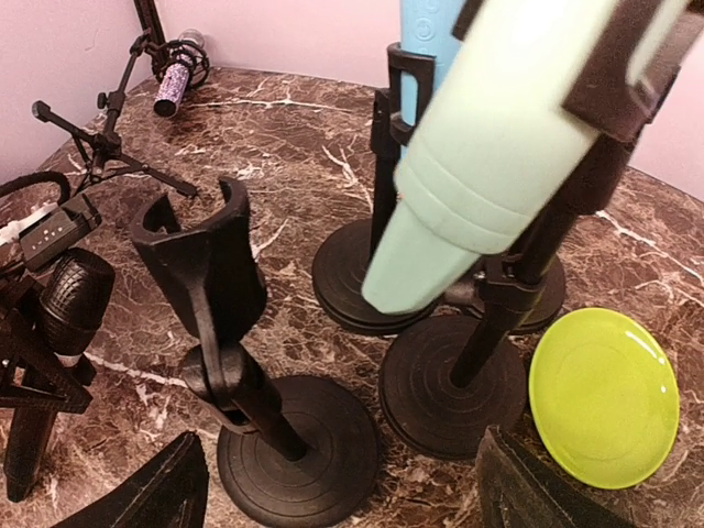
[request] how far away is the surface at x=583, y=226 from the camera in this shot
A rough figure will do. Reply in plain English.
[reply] Around 0.35 m.
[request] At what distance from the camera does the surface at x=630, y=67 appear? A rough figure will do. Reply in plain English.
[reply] Its depth is about 0.04 m.
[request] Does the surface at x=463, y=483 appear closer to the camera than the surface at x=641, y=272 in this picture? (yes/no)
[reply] Yes
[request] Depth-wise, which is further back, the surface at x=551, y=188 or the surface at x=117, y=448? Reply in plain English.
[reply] That's the surface at x=117, y=448.
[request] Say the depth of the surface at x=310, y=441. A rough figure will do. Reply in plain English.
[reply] I'd estimate 0.22 m.
